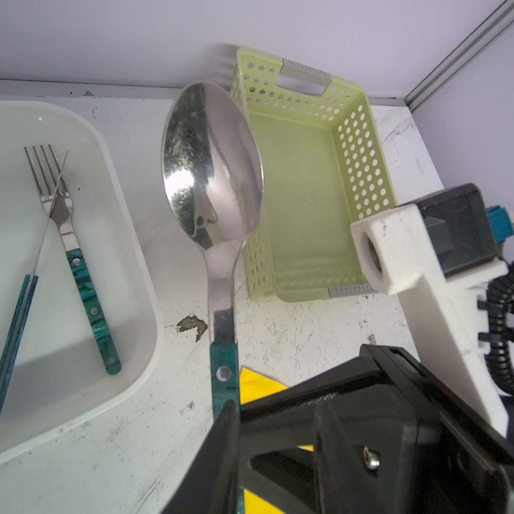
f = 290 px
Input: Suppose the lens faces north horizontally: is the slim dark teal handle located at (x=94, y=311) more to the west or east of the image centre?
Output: west
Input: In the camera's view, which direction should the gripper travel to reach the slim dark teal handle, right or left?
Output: left
